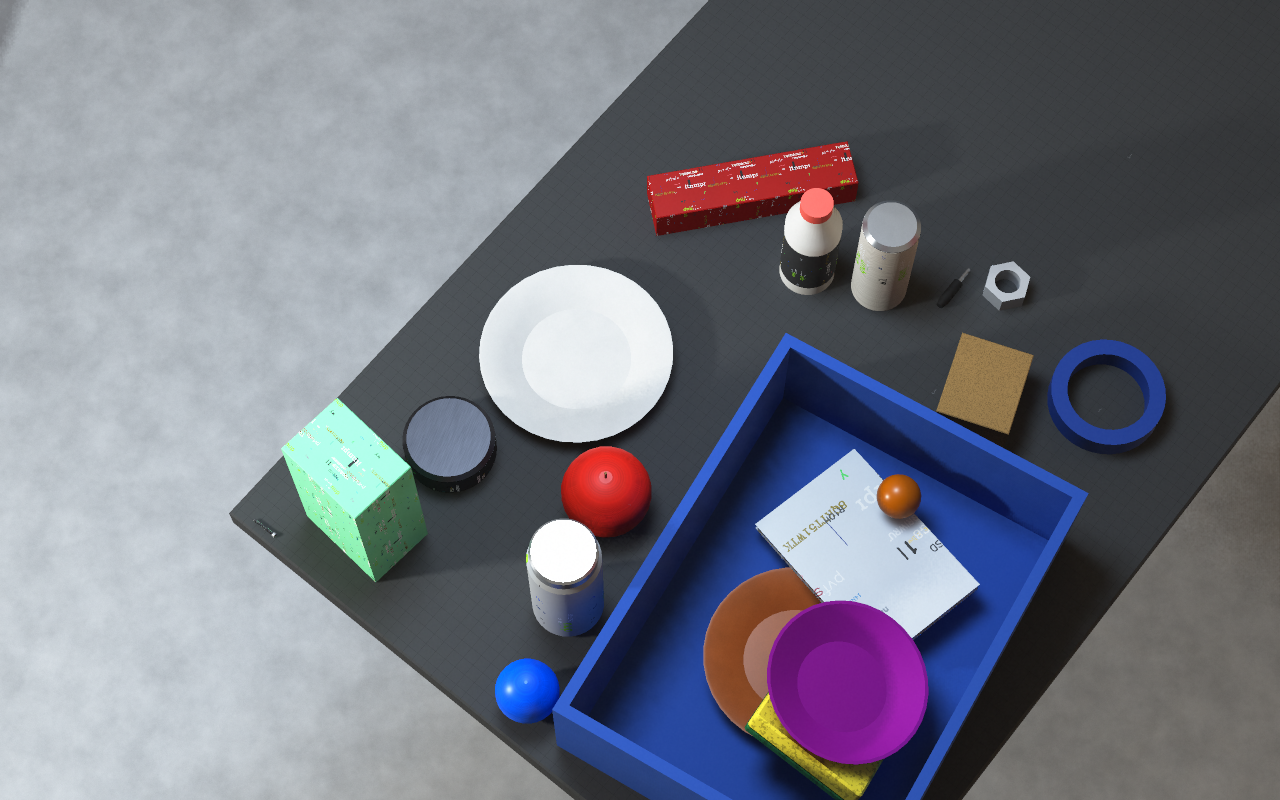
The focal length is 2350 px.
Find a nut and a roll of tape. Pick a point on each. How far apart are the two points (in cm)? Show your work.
Nut: at (1011, 275), depth ≈ 223.6 cm
Roll of tape: at (1117, 359), depth ≈ 219.6 cm
Difference across the image ≈ 12.3 cm
Depth difference = 223.6 − 219.6 = 4.0 cm
Distance = √(difference across the image² + depth difference²) = √(12.3² + 4.0²) = 12.9 cm
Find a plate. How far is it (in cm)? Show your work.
Pixel: (576, 353)
Edges: (479, 353), (672, 353)
Span in pixels = 672 − 479 = 193 px
True span ≈ 18.0 cm
Distance from the camera = focal length × true span / span in pixels = 2350 × 18.0 / 193 = 219.2 cm
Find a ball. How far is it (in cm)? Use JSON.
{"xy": [898, 496], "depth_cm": 208.7}
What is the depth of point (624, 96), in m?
2.323
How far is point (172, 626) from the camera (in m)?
3.007
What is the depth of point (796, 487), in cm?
216.2
